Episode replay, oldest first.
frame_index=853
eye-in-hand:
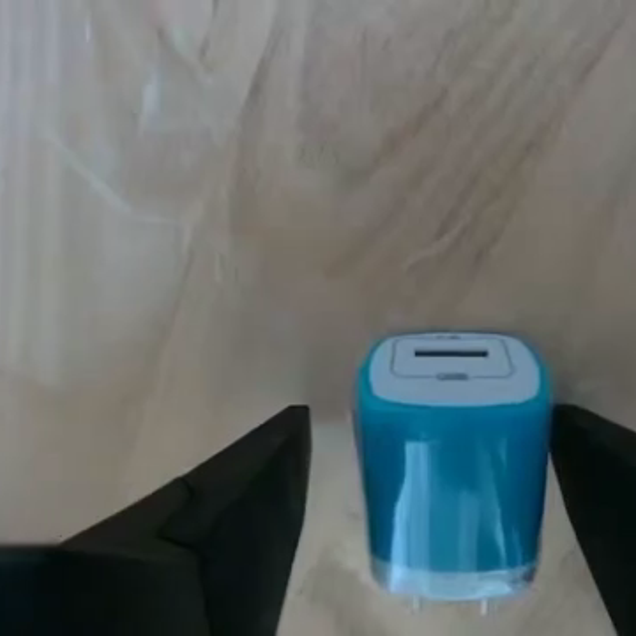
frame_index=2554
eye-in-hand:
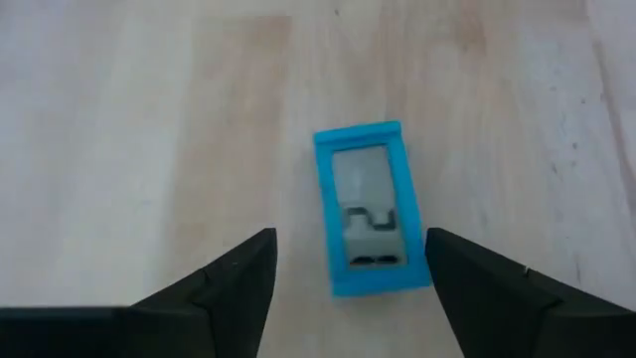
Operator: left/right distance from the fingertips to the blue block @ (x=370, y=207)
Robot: 0.9 centimeters to the right
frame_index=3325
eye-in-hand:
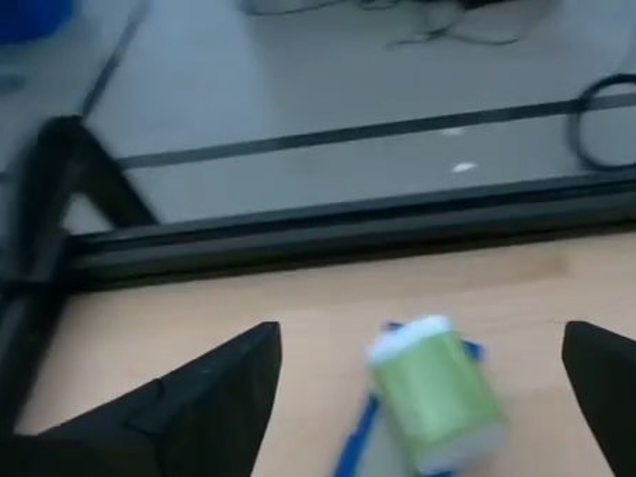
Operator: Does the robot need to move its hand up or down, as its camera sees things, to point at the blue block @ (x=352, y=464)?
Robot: down
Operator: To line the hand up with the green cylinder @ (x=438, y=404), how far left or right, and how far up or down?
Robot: 0.6 centimeters to the right; 2.1 centimeters down
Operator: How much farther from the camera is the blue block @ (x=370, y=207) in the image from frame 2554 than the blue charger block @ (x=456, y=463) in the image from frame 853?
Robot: 4.0 centimeters
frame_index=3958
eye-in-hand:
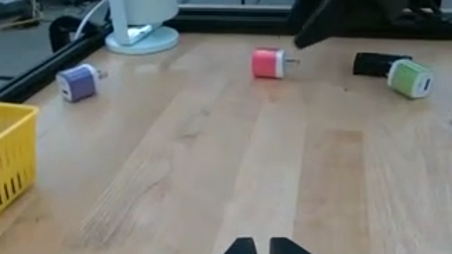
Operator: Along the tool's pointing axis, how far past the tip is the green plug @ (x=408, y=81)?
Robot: ~35.0 centimeters
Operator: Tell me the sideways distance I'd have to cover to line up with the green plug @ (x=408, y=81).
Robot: 17.7 centimeters to the right
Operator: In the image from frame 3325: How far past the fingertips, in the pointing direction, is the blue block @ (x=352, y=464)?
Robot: ~1.5 centimeters
